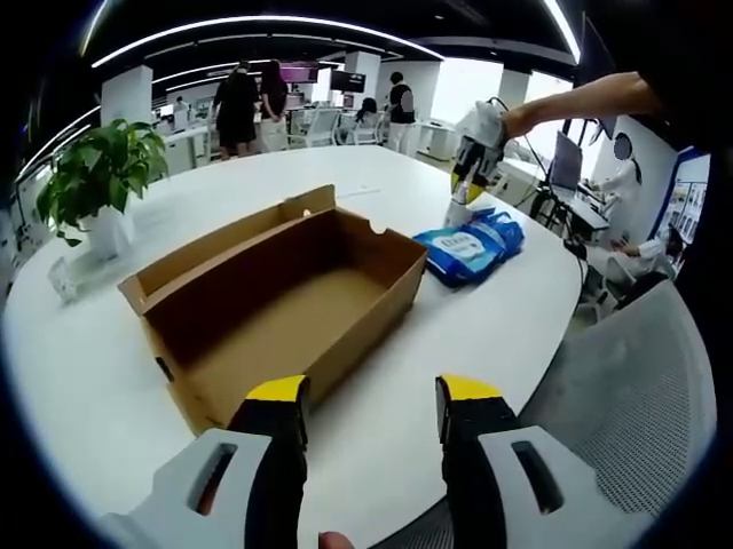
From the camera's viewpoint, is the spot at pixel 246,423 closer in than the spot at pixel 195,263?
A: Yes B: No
A
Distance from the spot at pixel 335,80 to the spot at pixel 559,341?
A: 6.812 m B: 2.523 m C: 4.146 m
C
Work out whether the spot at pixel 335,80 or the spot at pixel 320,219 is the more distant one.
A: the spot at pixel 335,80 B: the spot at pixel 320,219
A
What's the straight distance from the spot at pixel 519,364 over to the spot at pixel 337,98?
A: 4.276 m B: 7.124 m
A
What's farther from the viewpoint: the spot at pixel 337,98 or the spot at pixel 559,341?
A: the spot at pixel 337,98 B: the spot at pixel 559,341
A
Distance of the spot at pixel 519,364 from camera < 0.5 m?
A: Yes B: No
A
